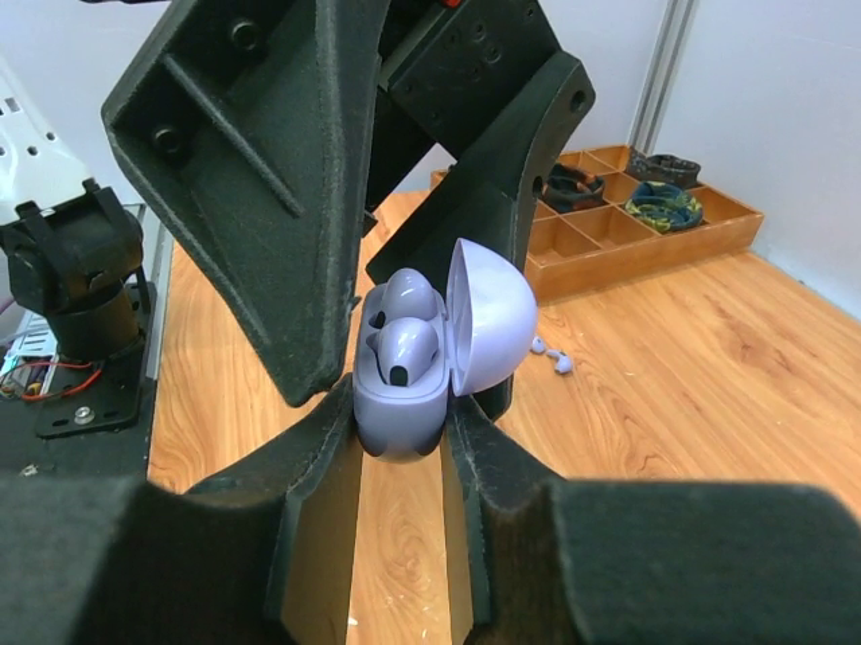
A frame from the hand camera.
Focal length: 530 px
<question>The small lilac earbud seen at 408,343: how wide (centimeters)?</question>
<answer>1.2 cm</answer>
<question>distance camera the charging case
(in centimeters)</question>
<answer>10.1 cm</answer>
